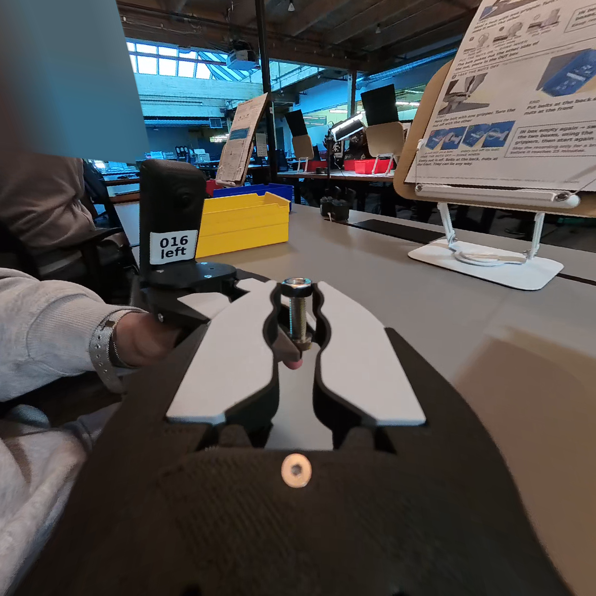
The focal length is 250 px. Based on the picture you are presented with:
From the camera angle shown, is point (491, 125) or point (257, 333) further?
point (491, 125)

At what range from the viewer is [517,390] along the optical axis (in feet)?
0.783

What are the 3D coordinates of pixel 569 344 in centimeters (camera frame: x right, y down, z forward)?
(31.1, 5.3, 28.7)

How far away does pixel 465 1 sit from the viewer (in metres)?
4.615

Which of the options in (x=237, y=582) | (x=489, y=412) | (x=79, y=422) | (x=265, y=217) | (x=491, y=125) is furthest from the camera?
(x=265, y=217)

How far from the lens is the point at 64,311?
0.250 meters

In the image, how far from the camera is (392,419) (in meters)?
0.065

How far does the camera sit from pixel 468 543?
0.042 m

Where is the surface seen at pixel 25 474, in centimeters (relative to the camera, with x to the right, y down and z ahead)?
(-23.0, 14.9, 21.1)

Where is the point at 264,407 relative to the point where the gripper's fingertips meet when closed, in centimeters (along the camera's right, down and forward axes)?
(-0.9, 3.8, -7.4)

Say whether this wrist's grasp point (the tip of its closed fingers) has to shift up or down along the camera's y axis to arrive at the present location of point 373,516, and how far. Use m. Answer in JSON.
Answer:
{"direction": "down", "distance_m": 0.046}

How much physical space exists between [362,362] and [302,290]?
6.4cm

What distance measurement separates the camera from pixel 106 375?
0.784ft

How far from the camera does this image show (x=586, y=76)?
1.024ft

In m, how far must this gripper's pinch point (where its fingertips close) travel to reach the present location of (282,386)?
0.153

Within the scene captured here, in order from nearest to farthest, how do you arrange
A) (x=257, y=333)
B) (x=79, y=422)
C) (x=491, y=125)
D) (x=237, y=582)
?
1. (x=237, y=582)
2. (x=257, y=333)
3. (x=79, y=422)
4. (x=491, y=125)

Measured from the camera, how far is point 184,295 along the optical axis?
0.180 m

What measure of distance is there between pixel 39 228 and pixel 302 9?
6.692 m

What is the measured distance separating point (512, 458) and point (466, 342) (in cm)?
13.5

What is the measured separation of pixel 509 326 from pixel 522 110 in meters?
0.308

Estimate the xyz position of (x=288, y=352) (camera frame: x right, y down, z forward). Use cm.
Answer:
(-0.5, 3.0, 14.0)

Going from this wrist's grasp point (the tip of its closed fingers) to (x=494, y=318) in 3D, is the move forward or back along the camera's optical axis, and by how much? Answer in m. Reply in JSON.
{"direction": "forward", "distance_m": 0.191}

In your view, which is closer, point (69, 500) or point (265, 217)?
point (69, 500)

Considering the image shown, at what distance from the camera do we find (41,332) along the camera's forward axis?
9.51 inches

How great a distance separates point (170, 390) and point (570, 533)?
9.61 inches

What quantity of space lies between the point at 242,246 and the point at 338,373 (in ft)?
1.934

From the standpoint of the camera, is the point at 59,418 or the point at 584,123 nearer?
the point at 59,418
